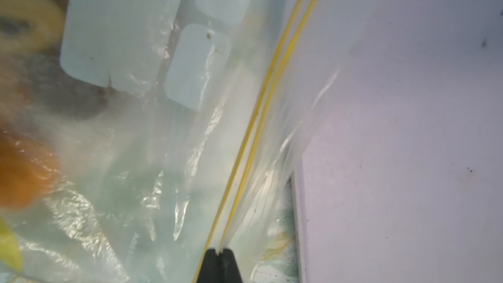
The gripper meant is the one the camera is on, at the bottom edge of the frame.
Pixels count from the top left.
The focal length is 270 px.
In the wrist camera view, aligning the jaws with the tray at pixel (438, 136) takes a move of 119 mm to the right and 13 mm up.
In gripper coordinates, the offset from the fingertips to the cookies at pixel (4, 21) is 79 mm to the left, 71 mm up and 43 mm forward.
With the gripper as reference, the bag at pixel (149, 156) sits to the left.
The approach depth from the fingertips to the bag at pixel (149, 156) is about 44 mm.
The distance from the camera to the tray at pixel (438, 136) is 141 mm.
